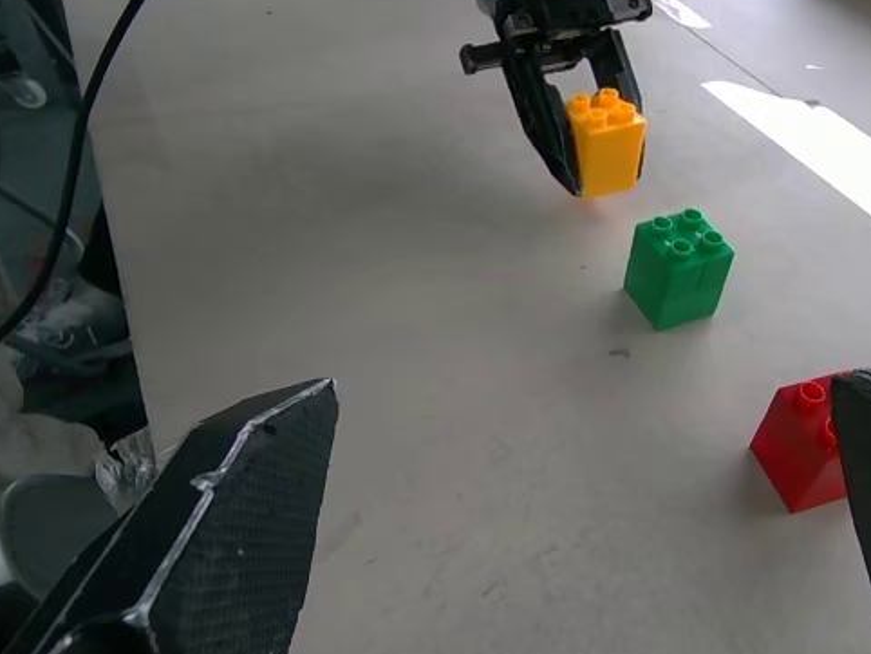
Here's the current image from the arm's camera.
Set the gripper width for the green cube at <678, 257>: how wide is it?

About 0.049 metres.

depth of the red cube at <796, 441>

About 0.239 metres.

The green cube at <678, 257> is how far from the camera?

About 0.281 metres.

